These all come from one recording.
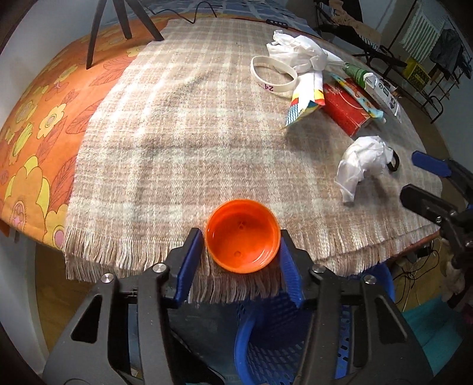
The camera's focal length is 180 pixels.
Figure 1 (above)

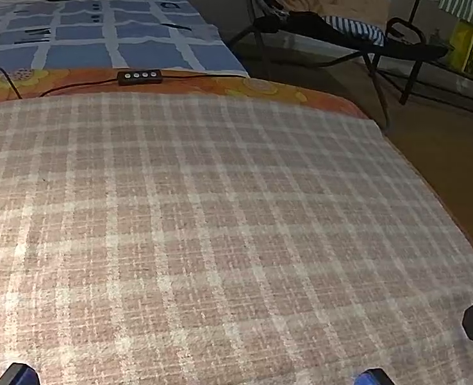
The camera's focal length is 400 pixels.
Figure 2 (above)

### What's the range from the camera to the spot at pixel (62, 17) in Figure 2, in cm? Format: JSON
{"result_cm": 93.0}

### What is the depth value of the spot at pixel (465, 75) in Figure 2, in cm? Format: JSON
{"result_cm": 186.6}

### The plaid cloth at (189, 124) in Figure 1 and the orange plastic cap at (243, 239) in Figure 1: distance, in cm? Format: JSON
{"result_cm": 11.0}

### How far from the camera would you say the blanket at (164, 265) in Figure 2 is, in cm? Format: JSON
{"result_cm": 31.1}

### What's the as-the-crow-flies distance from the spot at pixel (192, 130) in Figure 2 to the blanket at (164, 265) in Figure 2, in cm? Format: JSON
{"result_cm": 22.0}

